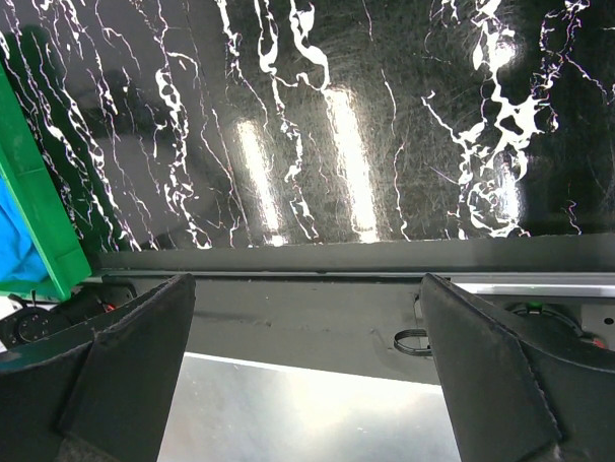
For the bench near x=337, y=106 versus the spot at pixel x=95, y=278, the deeper object is the spot at pixel x=95, y=278.
Seen from the camera, the spot at pixel x=426, y=269 lies at a depth of 37 centimetres.
By my estimate, the spot at pixel x=16, y=185 is 52 centimetres from the camera.
